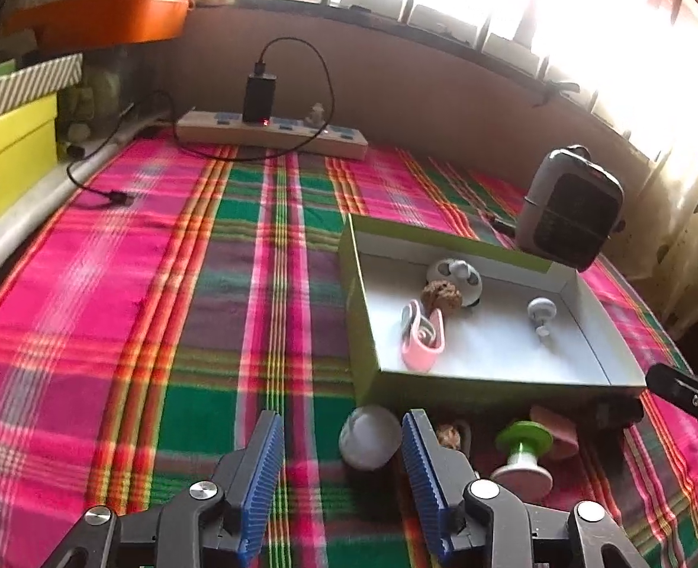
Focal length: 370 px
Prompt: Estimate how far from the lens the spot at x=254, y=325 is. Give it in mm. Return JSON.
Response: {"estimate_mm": 207}

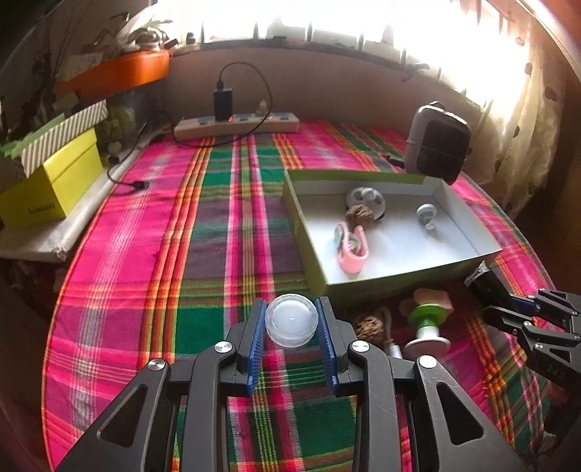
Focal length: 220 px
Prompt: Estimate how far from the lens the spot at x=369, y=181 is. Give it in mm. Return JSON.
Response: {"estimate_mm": 254}

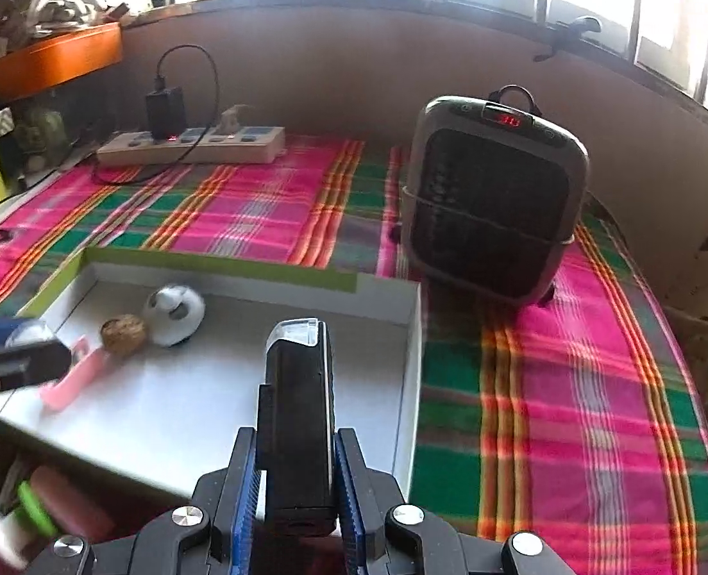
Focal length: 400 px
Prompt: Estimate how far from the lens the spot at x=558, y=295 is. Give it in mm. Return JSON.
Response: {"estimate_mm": 297}

